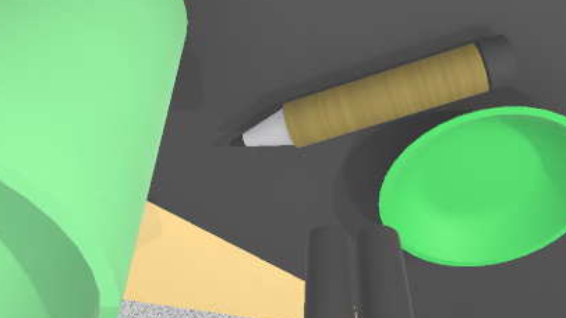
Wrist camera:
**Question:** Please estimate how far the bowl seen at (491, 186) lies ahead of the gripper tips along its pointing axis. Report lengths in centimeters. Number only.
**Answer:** 7.2

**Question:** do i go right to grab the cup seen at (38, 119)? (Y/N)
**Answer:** N.

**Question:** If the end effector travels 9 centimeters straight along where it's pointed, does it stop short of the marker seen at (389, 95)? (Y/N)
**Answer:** N.

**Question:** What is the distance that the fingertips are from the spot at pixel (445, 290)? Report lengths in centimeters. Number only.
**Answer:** 15.4

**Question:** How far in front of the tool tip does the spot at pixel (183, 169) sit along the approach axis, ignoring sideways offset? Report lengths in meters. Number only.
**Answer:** 0.073

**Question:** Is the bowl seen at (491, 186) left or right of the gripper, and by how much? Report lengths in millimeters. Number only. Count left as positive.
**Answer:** -63

